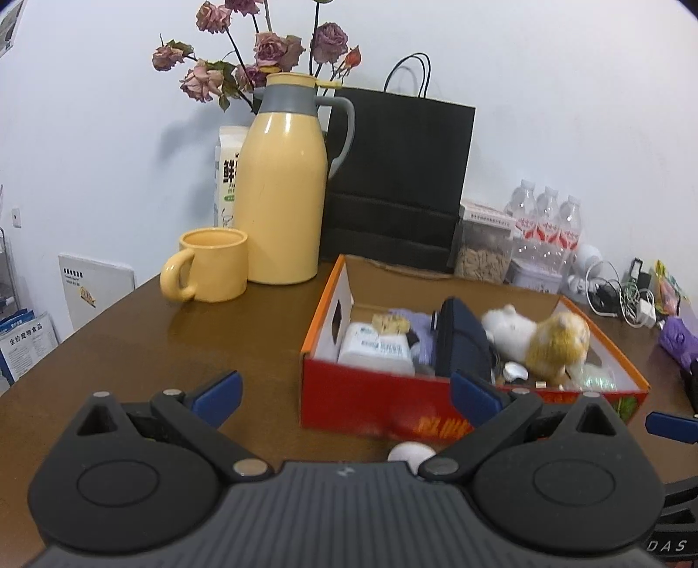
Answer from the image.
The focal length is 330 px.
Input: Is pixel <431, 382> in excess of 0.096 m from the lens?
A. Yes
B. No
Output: A. Yes
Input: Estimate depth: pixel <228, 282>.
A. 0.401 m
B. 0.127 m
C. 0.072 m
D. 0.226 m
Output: A. 0.401 m
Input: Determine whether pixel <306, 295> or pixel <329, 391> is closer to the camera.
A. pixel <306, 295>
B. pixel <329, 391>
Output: B. pixel <329, 391>
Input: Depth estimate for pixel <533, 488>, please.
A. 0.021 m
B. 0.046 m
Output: B. 0.046 m
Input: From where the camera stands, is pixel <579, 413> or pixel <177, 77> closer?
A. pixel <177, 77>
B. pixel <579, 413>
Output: B. pixel <579, 413>
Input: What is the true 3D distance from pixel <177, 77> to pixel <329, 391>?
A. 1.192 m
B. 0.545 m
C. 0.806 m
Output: C. 0.806 m
